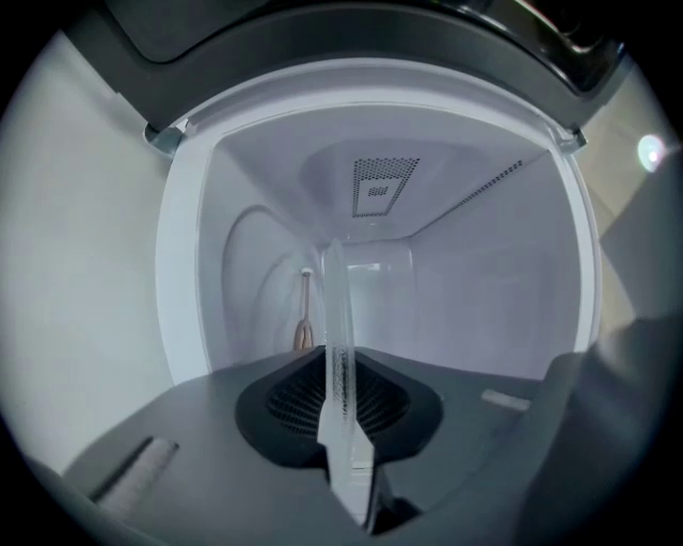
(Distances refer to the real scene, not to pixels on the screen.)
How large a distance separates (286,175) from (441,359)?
29.0 cm

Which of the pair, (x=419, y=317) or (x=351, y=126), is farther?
(x=419, y=317)

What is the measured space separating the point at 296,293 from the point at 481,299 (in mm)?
189

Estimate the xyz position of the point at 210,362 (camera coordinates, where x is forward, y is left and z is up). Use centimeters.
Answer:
(4.8, 4.9, -3.5)

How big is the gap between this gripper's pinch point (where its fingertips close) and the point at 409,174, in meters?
0.154

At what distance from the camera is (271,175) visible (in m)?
0.078

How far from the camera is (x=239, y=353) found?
6.7 cm

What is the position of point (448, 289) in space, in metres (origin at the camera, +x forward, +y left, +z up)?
(0.188, -0.147, -0.024)

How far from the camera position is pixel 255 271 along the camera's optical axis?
0.290 feet

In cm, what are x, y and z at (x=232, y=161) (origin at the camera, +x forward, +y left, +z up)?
(5.5, 4.6, 4.9)

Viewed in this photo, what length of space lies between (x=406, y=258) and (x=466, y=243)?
0.151 m

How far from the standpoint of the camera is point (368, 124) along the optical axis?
5.3 centimetres

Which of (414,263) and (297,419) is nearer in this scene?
(297,419)

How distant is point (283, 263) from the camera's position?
0.132 m

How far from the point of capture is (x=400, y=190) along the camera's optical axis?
0.156m

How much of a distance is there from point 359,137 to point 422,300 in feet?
0.895

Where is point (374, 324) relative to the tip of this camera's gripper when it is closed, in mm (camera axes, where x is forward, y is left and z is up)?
(189, -62, -50)

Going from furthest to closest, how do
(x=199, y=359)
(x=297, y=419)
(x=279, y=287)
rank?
(x=279, y=287), (x=297, y=419), (x=199, y=359)

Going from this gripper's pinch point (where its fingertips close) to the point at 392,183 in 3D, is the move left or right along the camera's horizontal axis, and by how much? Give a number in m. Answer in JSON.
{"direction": "right", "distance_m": 0.046}

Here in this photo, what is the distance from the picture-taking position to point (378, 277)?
0.303 metres

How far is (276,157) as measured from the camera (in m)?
0.065

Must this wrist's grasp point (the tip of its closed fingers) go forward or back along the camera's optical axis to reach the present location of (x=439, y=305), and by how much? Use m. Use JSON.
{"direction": "forward", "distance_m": 0.104}

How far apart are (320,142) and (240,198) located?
1.84 inches

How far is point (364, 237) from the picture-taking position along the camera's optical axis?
11.07 inches

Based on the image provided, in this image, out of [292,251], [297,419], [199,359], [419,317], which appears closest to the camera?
[199,359]
